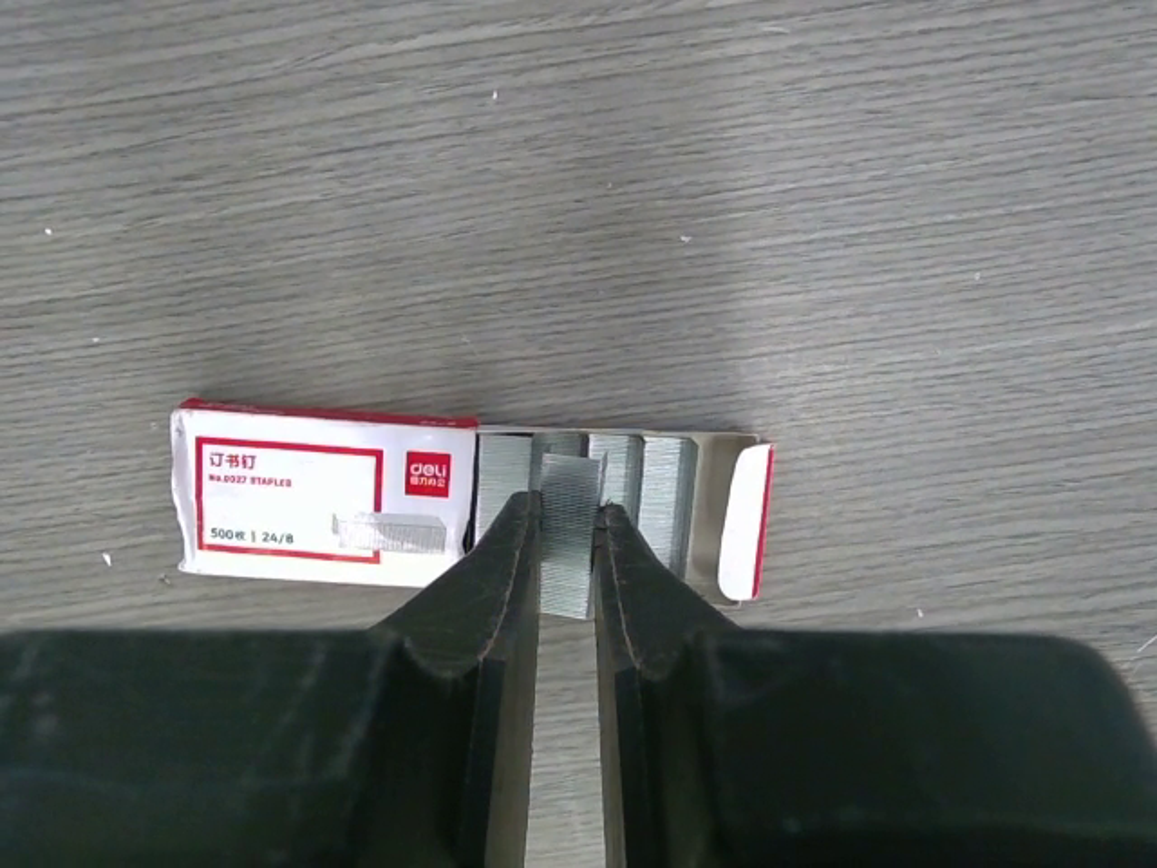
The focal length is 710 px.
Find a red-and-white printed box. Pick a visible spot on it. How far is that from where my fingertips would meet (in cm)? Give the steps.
Where the fingertips would meet: pixel (567, 519), depth ≈ 14.9 cm
Red-and-white printed box: pixel (311, 496), depth ≈ 15.9 cm
Ahead = object depth − fingertip depth = 15.9 − 14.9 = 1.0 cm
Right of the fingertips ≈ -5.8 cm
Down from the fingertips ≈ -0.4 cm
Straight-line distance = √(ahead² + right² + down²) = √(1.0² + (-5.8)² + (-0.4)²) = 5.9 cm
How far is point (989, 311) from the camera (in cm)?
16.7
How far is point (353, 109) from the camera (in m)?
0.16
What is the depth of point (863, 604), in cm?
17.8
